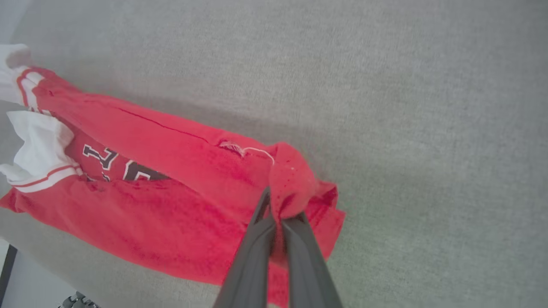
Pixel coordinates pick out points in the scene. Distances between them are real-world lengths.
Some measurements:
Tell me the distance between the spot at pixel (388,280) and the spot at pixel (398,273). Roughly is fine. 9 mm
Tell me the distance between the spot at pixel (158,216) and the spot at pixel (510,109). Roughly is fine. 320 mm
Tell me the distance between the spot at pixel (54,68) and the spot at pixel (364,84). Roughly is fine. 459 mm
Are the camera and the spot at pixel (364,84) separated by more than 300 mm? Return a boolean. false
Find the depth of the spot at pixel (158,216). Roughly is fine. 197 mm
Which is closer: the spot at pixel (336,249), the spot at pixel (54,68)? the spot at pixel (336,249)
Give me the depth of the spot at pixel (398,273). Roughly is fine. 161 mm
